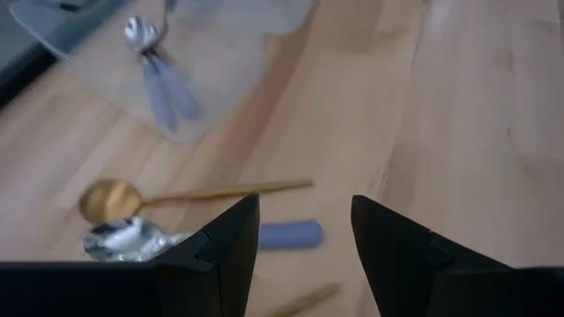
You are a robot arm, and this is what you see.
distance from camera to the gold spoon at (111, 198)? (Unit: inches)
8.4 in or so.
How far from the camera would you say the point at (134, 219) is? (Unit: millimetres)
Around 205 mm.
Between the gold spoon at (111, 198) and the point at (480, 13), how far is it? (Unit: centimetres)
43.0 cm or so.
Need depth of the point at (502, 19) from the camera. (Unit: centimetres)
Roughly 32.2 cm from the viewpoint.
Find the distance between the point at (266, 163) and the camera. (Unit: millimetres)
The camera is 240 mm from the point at (266, 163).
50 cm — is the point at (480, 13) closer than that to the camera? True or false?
True
